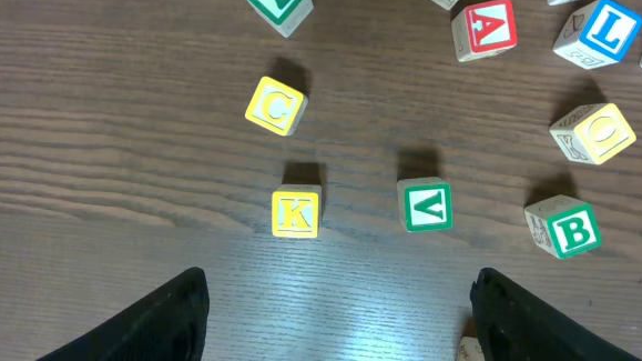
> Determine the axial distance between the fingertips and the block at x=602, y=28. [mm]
Roughly 163 millimeters ahead of the tips.
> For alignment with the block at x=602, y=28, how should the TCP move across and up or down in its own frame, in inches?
The gripper should go 6.4 inches right and 1.9 inches up.
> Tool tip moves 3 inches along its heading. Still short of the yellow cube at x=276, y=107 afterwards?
Yes
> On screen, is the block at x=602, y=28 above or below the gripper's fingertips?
The block at x=602, y=28 appears above the gripper's fingertips in the shot.
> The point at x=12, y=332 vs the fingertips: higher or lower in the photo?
In the photo, the point at x=12, y=332 appears lower than the fingertips.
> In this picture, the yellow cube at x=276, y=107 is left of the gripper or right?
Looks like left.
